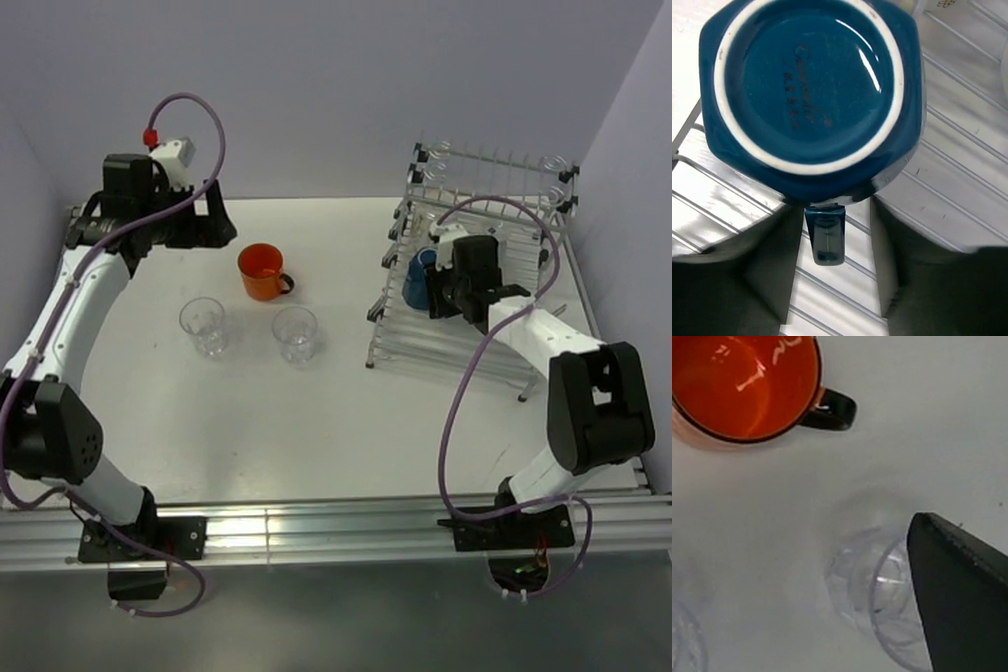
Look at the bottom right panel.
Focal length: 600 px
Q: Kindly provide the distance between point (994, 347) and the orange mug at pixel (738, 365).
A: 20.6cm
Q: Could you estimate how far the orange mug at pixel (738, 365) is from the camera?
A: 38.9cm
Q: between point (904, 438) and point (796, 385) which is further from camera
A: point (904, 438)
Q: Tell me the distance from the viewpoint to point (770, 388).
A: 38.8cm
